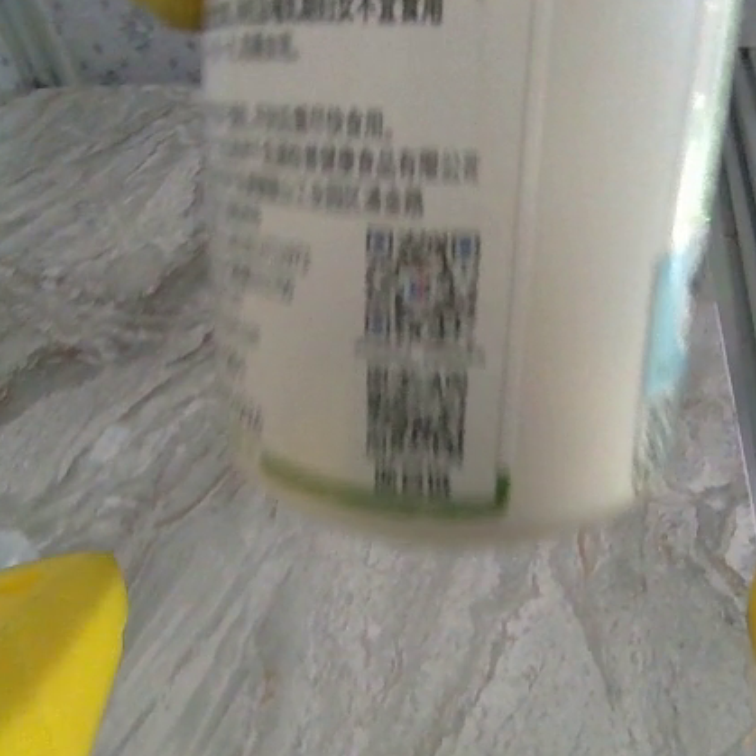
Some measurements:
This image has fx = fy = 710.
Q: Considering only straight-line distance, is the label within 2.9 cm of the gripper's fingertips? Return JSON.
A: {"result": false}
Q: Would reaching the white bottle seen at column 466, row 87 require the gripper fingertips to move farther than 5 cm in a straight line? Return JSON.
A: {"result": true}
